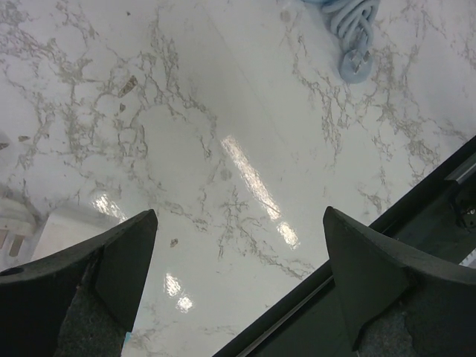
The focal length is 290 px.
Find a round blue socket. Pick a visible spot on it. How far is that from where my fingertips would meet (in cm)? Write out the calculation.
Where the fingertips would meet: pixel (239, 216), depth: about 14.9 cm
Round blue socket: pixel (355, 66), depth: about 33.6 cm
Ahead = object depth - fingertip depth = 33.6 - 14.9 = 18.7 cm
Right of the fingertips: about 13.3 cm
Down from the fingertips: about -15.0 cm
Distance = sqrt(ahead^2 + right^2 + down^2) = sqrt(18.7^2 + 13.3^2 + (-15.0)^2) = 27.4 cm
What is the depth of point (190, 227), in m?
0.319
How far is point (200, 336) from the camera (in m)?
0.332
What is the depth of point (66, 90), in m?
0.274
